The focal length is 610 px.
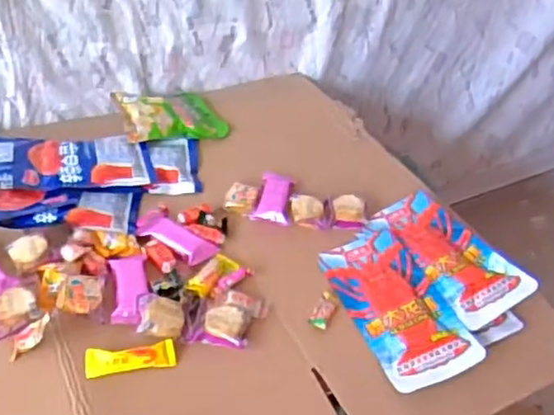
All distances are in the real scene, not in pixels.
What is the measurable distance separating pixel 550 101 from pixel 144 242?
1130mm

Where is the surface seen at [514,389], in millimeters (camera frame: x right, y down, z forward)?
(236, 181, 615)

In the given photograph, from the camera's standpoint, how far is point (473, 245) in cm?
71.3

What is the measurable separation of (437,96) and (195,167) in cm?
63.4

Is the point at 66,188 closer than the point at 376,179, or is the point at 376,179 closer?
the point at 66,188

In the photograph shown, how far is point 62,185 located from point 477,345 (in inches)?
20.23

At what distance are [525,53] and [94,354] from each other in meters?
1.090

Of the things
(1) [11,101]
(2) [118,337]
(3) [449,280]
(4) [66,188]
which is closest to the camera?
(2) [118,337]

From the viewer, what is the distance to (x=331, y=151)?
89.8 cm

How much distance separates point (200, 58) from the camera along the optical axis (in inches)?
37.08

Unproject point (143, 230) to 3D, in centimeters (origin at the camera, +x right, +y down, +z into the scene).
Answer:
(-16.0, 2.8, 72.2)

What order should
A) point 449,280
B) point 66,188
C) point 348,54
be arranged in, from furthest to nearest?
point 348,54 > point 66,188 > point 449,280

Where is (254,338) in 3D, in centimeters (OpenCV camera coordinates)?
(-2.3, 13.6, 63.2)

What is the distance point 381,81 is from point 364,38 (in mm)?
120

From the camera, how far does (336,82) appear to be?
1.110 m

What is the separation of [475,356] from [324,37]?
603mm

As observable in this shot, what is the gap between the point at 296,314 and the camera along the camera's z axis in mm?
660

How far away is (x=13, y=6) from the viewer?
0.758 m

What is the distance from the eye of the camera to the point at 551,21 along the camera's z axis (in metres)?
1.261

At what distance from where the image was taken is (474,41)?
1.217 m

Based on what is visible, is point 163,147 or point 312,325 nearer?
point 312,325

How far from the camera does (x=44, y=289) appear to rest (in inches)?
24.86
